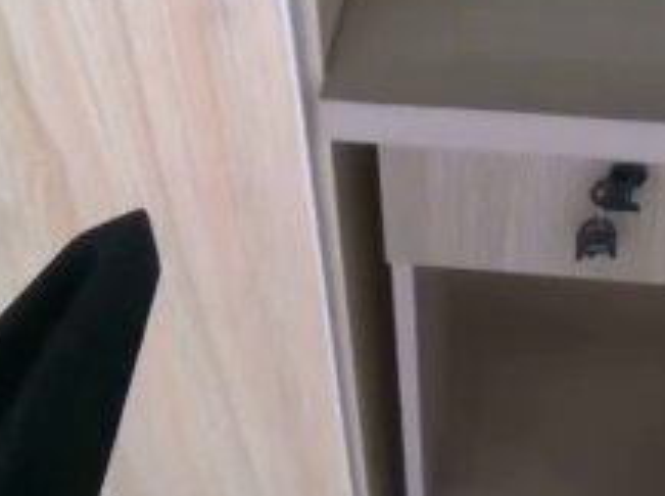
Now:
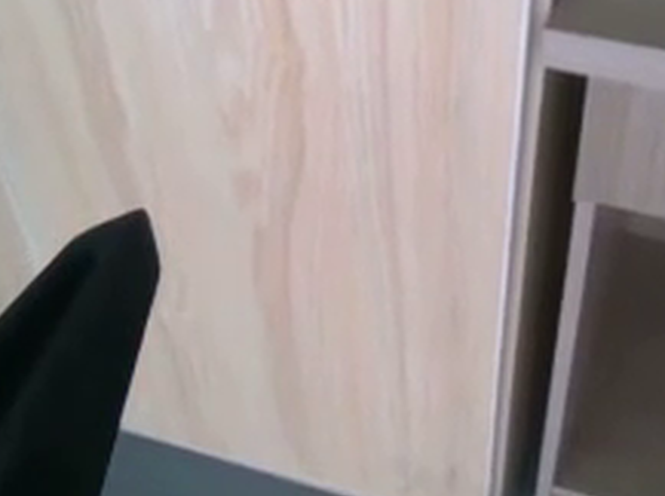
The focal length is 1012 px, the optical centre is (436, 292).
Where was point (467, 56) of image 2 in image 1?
[243, 138]
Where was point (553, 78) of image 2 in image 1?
[340, 149]
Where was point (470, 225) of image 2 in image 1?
[284, 304]
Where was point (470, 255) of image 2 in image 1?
[290, 334]
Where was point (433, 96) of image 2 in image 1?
[215, 182]
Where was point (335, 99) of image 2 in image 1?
[109, 198]
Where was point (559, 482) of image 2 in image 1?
out of view
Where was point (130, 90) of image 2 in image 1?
out of view
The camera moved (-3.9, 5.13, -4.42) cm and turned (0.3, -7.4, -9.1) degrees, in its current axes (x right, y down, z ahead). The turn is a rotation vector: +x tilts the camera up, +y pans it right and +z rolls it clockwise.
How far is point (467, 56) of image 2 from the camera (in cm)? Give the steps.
Match in image 1: (243, 138)
Lens distortion: small
Corrected for the turn = (243, 138) rotated by (-0.3, 7.4, 9.1) degrees = (401, 128)
Shift in y = 128 - 56 = 72 px
Pixels from centre = 128 - 292 = -164 px
Depth = (focal length * move down - pixels from centre * move ahead) / shift = (1012 * 5.13 - (-164) * (-4.42)) / 72 = (5191.56 - 724.88) / 72 = 4466.68 / 72 = 62.0 cm
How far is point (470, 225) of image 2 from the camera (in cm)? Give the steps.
Match in image 1: (284, 304)
Lens distortion: small
Corrected for the turn = (284, 304) rotated by (-0.3, 7.4, 9.1) degrees = (415, 295)
Shift in y = 295 - 225 = 70 px
Pixels from centre = 295 - 292 = 3 px
Depth = (focal length * move down - pixels from centre * move ahead) / shift = (1012 * 5.13 - 3 * (-4.42)) / 70 = (5191.56 - (-13.26)) / 70 = 5204.82 / 70 = 74.4 cm
